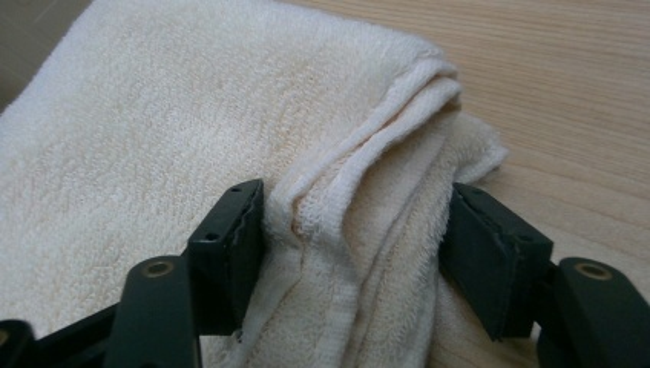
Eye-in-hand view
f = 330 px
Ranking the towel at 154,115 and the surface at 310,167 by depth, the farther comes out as the towel at 154,115.
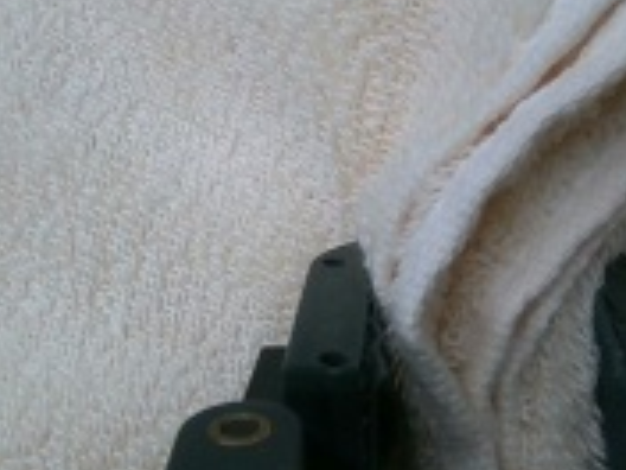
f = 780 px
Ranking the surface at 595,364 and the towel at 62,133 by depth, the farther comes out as the towel at 62,133.
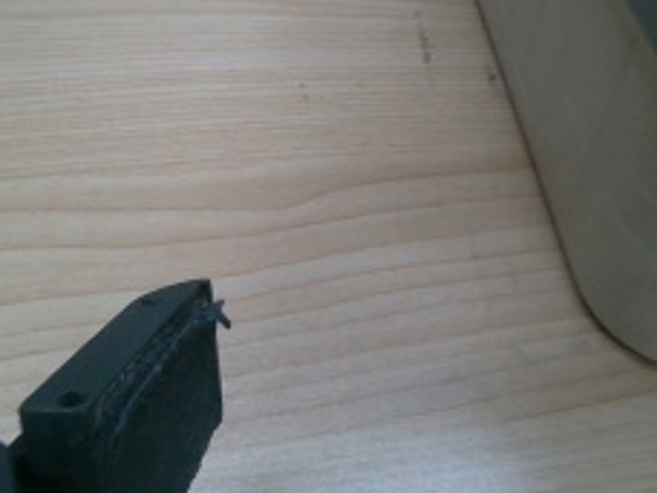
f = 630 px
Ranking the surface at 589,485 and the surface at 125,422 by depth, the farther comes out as the surface at 589,485.
